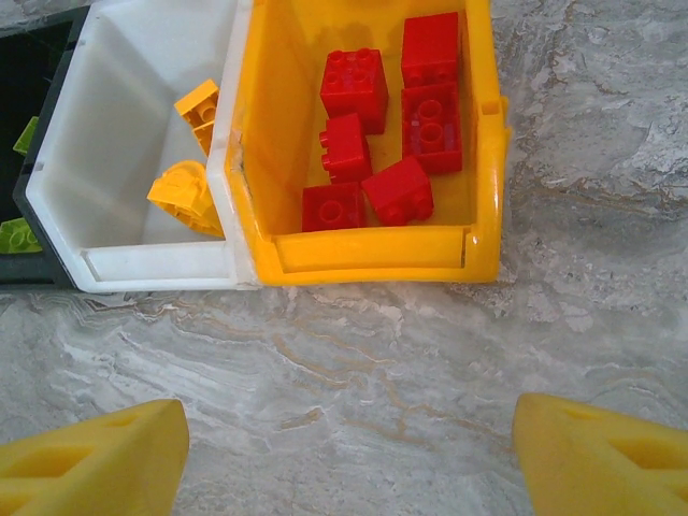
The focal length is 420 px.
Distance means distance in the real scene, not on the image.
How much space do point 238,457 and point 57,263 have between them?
0.506 feet

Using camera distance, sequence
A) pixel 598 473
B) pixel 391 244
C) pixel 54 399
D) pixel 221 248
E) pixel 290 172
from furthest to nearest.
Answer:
pixel 54 399, pixel 290 172, pixel 221 248, pixel 391 244, pixel 598 473

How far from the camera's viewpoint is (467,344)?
214 millimetres

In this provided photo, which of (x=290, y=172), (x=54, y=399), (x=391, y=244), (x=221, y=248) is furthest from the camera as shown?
(x=54, y=399)

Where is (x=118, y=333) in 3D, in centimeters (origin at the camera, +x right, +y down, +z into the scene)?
(-14.8, 4.9, 27.3)

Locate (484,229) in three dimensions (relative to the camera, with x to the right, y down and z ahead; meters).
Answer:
(0.060, -0.012, 0.180)

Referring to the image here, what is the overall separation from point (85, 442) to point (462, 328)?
0.590 feet

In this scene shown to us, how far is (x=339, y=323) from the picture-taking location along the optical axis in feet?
0.774

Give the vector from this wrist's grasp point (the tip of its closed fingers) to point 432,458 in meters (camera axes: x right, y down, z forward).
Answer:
(0.041, 0.061, 0.107)

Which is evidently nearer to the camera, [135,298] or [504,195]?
[504,195]

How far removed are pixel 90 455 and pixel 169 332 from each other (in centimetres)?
20.9

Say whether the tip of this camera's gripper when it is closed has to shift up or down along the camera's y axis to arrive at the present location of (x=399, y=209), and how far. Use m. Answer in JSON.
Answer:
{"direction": "up", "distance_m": 0.061}

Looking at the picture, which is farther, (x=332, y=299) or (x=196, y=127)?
(x=196, y=127)

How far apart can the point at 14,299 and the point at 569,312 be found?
1.213 ft

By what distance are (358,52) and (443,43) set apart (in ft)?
0.161

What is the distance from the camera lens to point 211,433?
9.20 inches

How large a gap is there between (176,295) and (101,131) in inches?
4.45

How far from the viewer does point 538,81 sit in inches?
10.01

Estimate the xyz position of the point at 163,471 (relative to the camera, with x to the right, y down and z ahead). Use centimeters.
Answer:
(-3.6, 4.3, 8.4)

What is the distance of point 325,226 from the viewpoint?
234 millimetres

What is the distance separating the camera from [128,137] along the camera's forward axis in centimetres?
28.4

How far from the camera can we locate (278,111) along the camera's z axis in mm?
229

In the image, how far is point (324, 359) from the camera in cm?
23.1

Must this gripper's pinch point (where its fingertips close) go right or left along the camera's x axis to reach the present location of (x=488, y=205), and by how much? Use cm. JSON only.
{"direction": "right", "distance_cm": 5.8}

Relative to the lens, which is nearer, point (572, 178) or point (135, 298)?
point (572, 178)

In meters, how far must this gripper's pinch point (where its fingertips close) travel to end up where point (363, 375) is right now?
0.132

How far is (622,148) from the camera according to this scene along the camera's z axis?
0.226 metres
